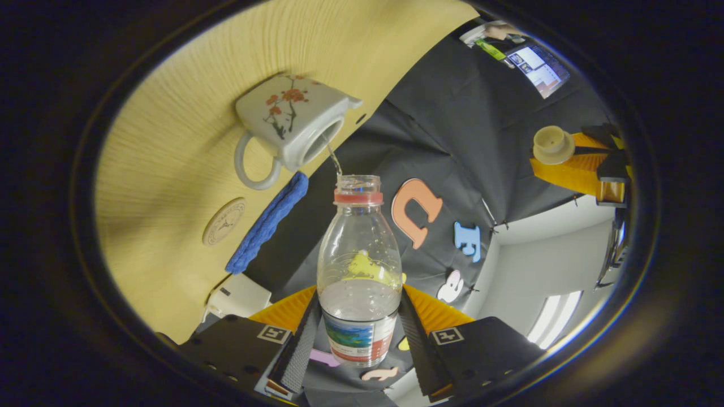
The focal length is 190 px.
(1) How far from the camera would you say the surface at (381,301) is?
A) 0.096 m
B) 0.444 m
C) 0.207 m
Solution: A
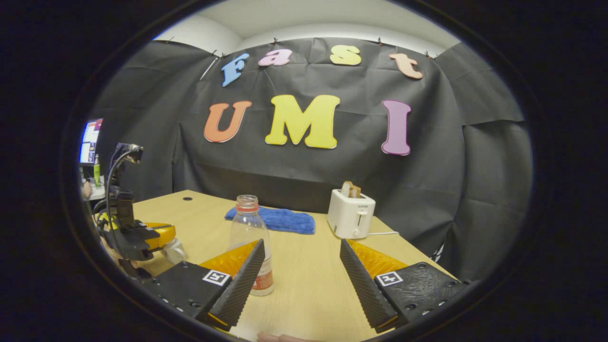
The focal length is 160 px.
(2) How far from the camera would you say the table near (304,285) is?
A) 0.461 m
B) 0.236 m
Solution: B
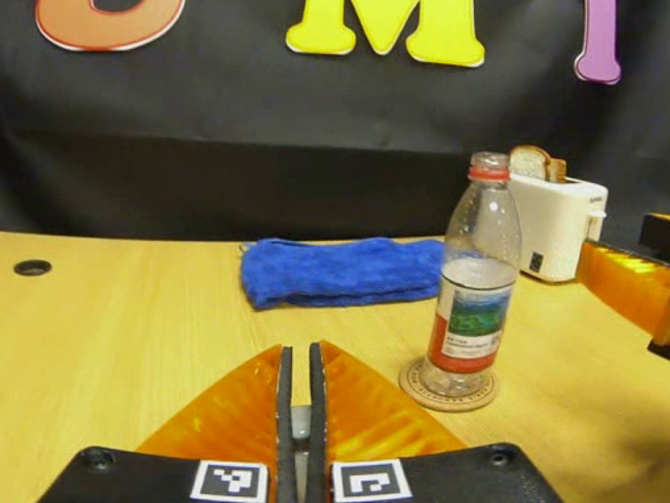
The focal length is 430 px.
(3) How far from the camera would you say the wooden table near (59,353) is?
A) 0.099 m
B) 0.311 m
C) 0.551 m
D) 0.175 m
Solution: B
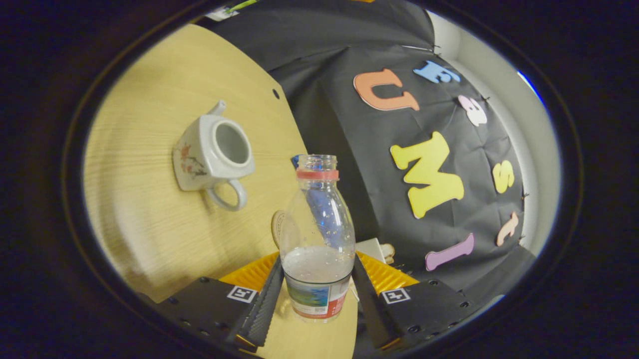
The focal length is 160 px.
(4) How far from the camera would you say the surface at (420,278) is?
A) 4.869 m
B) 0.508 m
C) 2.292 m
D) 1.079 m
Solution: B
